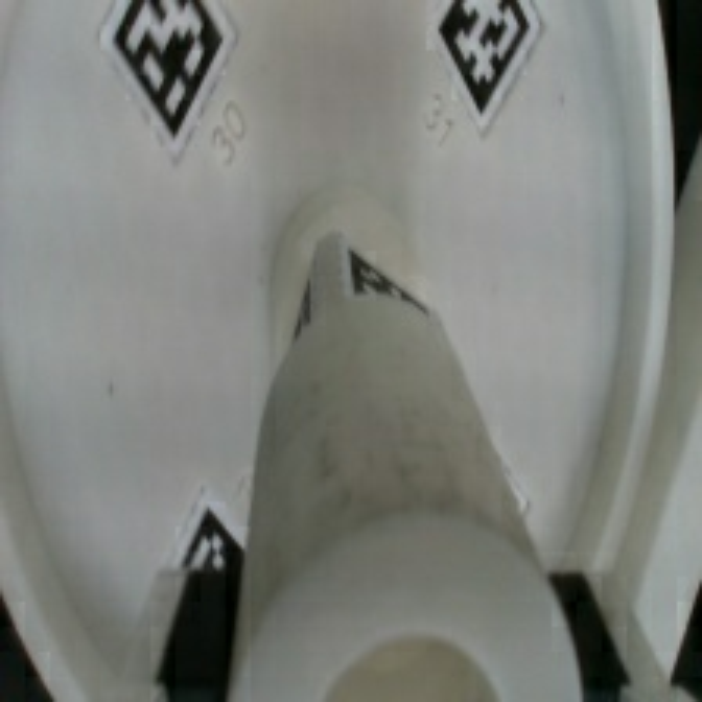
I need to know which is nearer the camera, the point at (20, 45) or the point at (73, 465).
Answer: point at (20, 45)
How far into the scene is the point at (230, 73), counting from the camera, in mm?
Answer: 136
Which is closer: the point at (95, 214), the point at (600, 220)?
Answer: point at (95, 214)
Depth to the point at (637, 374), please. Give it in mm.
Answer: 163
